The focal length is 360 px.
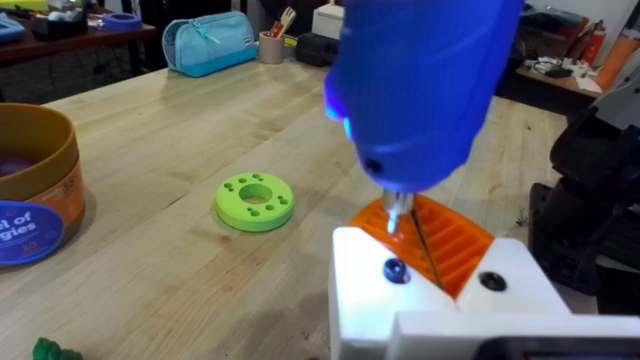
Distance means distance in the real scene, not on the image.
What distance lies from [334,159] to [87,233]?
0.324 metres

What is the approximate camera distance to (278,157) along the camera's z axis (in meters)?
0.526

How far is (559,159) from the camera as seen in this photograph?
1.295ft

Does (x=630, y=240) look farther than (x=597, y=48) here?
No

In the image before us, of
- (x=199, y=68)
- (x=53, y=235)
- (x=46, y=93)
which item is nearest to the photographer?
(x=53, y=235)

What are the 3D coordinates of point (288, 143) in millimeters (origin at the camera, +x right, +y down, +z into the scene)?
(-44, -62, 562)

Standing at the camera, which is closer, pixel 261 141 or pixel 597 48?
pixel 261 141

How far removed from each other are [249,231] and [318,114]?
1.081ft

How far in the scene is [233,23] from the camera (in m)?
0.786

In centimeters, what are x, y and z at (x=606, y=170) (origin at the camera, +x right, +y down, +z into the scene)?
(28.2, -1.3, 35.5)

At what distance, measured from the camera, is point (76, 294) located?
309mm

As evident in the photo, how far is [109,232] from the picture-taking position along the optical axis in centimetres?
36.9

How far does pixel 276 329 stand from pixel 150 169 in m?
0.275

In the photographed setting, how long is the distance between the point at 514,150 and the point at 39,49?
1169mm

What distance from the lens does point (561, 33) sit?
1.569 m

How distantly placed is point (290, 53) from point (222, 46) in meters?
0.212

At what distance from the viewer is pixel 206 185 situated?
0.452 m

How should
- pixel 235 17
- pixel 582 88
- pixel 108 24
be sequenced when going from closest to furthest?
pixel 235 17
pixel 108 24
pixel 582 88

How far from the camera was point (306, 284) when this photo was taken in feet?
1.146

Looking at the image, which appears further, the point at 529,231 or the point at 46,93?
the point at 46,93

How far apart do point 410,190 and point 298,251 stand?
10.75 inches

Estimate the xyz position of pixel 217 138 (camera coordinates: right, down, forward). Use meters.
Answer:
(-0.150, -0.068, 0.547)

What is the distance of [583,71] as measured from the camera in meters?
1.519
